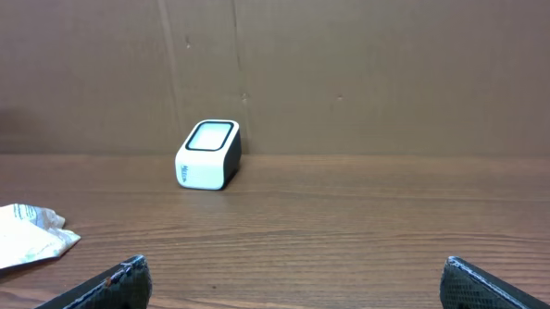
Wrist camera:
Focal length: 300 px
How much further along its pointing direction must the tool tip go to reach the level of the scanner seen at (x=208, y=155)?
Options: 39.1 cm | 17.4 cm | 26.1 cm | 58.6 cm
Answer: 39.1 cm
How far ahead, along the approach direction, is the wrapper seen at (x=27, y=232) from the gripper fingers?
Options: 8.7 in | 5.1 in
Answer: 8.7 in
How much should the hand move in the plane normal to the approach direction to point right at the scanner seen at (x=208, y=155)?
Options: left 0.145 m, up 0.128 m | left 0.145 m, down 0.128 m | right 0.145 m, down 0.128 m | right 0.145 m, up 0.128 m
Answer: left 0.145 m, down 0.128 m
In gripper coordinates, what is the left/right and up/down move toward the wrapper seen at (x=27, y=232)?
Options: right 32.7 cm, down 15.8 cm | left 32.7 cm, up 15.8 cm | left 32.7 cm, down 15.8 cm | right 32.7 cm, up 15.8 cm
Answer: left 32.7 cm, down 15.8 cm
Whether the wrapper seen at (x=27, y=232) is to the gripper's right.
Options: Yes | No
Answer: No
